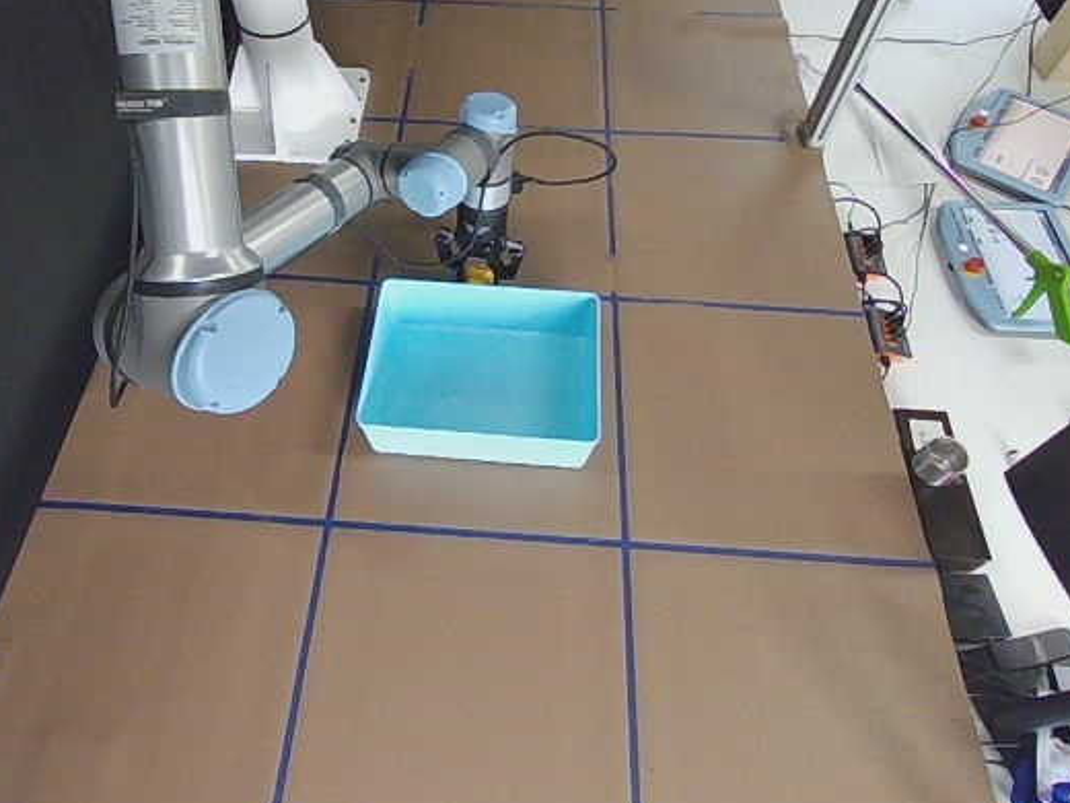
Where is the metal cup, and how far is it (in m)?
(941, 460), 1.093 m
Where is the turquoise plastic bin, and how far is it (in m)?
(492, 373), 1.149 m
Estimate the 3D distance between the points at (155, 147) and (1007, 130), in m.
1.989
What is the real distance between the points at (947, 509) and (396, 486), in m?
0.778
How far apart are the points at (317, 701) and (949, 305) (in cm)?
122.6
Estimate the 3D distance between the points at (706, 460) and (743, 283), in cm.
33.6
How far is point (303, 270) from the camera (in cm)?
126.9
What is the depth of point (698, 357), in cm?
118.0
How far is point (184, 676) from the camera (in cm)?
91.4
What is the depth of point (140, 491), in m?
1.048
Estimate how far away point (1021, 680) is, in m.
0.992
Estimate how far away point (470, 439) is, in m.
1.014
